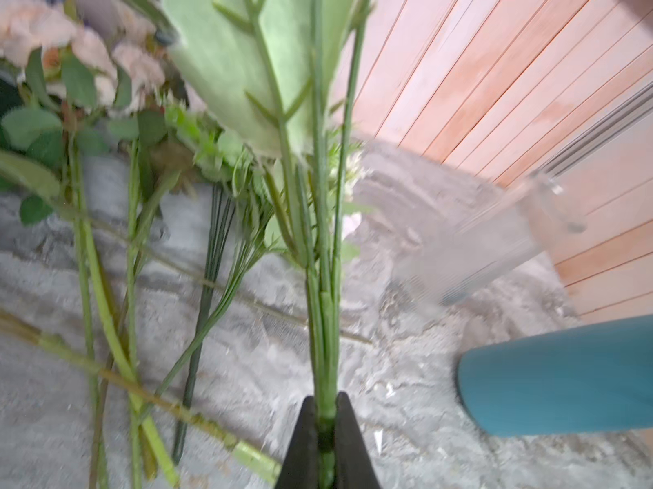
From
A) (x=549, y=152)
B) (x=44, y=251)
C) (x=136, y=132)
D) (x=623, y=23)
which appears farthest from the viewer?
(x=549, y=152)

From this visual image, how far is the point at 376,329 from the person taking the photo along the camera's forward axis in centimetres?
34.1

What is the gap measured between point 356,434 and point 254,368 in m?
0.21

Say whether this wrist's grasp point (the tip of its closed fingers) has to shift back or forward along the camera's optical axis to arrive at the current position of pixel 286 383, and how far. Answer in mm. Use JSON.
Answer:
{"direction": "forward", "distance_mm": 174}

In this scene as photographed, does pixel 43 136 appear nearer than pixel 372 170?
Yes

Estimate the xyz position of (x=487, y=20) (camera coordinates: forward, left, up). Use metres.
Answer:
(0.467, -0.268, 0.347)

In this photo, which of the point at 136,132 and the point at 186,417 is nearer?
the point at 186,417

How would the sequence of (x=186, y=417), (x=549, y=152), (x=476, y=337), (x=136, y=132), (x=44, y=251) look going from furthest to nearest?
1. (x=549, y=152)
2. (x=476, y=337)
3. (x=136, y=132)
4. (x=44, y=251)
5. (x=186, y=417)

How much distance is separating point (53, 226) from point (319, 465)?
0.31m

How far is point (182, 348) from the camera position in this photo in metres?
0.24

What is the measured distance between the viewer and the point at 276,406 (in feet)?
0.83

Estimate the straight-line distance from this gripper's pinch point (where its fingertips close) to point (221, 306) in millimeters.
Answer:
169

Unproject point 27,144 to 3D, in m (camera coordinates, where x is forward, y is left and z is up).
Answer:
(0.220, 0.239, 0.075)

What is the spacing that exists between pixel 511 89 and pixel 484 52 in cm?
11.2

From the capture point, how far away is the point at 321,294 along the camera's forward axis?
0.225ft

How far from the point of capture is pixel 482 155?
0.69 metres

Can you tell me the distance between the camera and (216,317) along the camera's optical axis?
233mm

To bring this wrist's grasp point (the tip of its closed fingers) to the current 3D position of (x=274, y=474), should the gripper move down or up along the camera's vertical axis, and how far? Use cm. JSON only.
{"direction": "down", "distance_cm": 12.8}

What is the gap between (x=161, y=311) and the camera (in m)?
0.25

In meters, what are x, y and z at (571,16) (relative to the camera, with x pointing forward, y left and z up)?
(0.474, -0.411, 0.358)

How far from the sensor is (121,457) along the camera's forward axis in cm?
19.3

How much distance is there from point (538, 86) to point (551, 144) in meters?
0.18

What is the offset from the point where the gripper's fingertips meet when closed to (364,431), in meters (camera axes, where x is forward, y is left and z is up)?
(0.183, -0.040, -0.126)

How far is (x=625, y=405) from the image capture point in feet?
0.73

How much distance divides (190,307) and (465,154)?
68.5 cm

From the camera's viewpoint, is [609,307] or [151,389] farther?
[609,307]

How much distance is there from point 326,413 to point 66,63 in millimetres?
357
